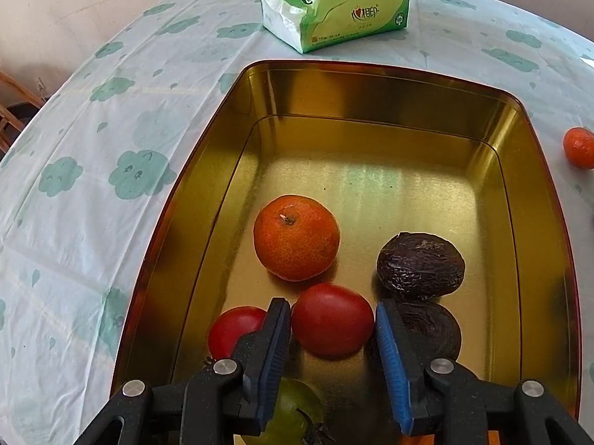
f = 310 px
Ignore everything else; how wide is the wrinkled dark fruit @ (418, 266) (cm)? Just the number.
4.1
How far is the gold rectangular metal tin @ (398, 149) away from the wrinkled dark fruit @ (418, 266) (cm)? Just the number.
9.6
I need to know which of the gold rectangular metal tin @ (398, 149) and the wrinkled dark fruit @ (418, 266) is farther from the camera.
gold rectangular metal tin
